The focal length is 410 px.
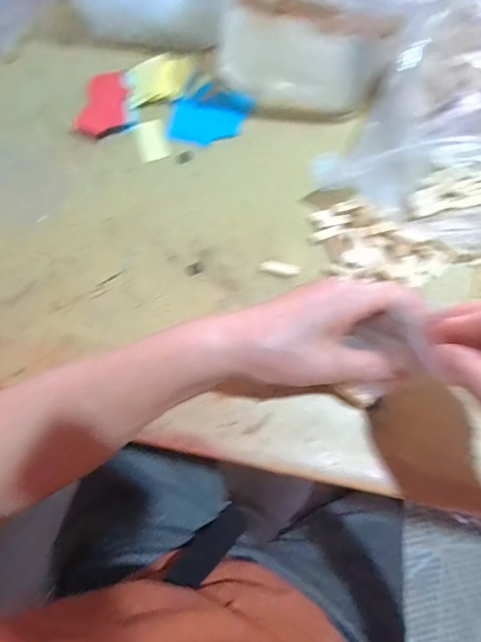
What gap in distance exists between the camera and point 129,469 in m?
0.470

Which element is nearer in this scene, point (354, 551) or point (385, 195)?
point (385, 195)

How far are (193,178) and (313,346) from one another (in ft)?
0.742

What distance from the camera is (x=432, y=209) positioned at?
1.193 ft

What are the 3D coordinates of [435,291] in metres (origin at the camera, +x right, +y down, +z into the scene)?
(0.163, -0.025, 0.344)

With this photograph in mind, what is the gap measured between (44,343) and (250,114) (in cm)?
29.4

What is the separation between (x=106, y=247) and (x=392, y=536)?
544 mm

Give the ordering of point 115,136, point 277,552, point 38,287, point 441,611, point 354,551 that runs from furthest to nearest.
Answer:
1. point 441,611
2. point 354,551
3. point 277,552
4. point 115,136
5. point 38,287

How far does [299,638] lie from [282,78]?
0.502 meters

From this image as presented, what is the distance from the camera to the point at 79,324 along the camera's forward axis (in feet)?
1.126

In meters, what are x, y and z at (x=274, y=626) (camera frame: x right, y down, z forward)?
(0.028, 0.249, 0.337)

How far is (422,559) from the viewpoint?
3.070 ft

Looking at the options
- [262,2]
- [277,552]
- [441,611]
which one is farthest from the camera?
[441,611]

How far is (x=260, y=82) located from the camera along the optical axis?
40.4cm

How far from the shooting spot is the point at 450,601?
0.909m

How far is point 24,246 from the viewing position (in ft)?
1.186

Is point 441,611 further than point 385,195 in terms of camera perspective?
Yes

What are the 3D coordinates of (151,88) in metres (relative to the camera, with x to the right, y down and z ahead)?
(-0.089, -0.233, 0.414)

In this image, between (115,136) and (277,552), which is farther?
(277,552)

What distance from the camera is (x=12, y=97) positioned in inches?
16.11

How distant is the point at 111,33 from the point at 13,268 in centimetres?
27.7

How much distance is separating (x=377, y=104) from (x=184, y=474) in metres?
0.441

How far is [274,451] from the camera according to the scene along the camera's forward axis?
31.3 centimetres
